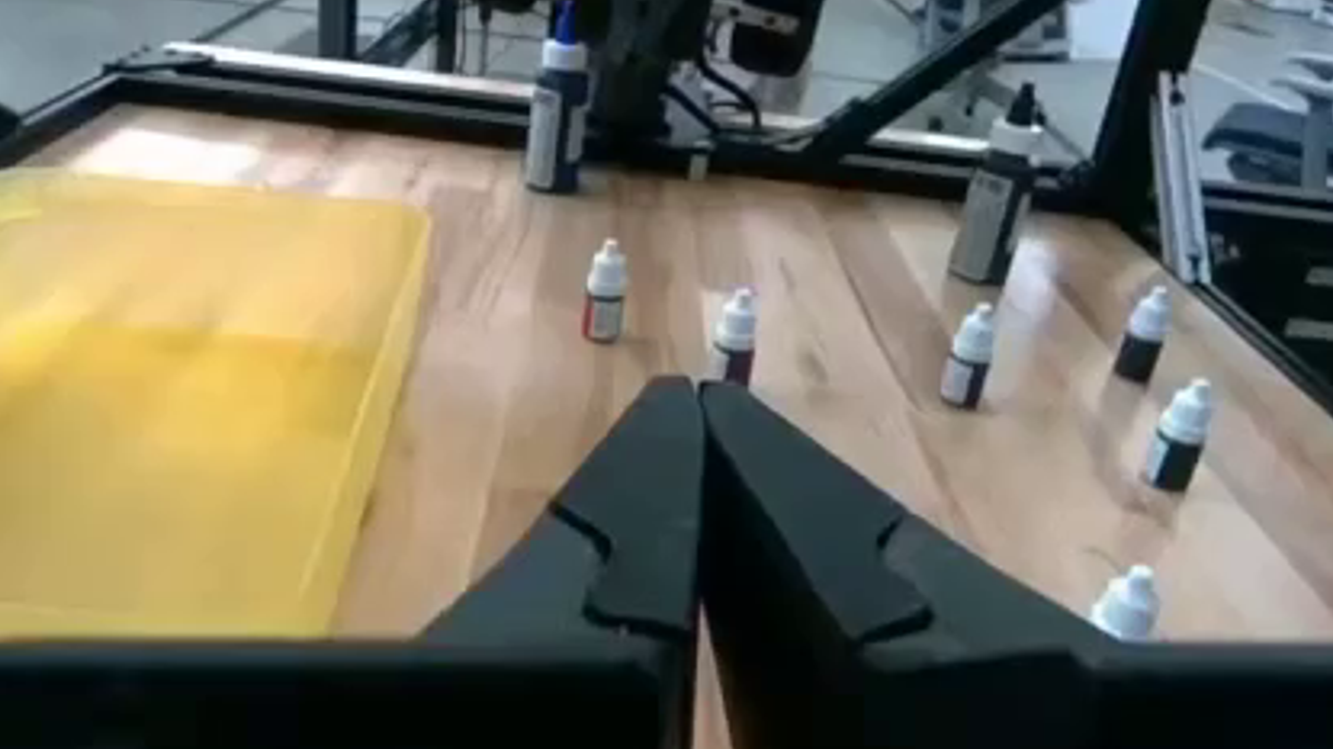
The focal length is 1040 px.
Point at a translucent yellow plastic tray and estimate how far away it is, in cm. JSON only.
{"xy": [40, 438], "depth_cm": 37.2}
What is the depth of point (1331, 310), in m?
0.804
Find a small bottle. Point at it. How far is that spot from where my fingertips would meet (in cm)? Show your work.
Where the fingertips would meet: at (711, 437), depth ≈ 11.0 cm
Small bottle: at (1180, 425), depth ≈ 42.3 cm
Ahead = object depth - fingertip depth = 42.3 - 11.0 = 31.3 cm
Right of the fingertips ≈ 22.1 cm
Down from the fingertips ≈ 5.1 cm
Straight-line distance = sqrt(ahead^2 + right^2 + down^2) = sqrt(31.3^2 + 22.1^2 + 5.1^2) = 38.7 cm
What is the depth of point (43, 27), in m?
3.070
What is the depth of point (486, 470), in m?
0.387
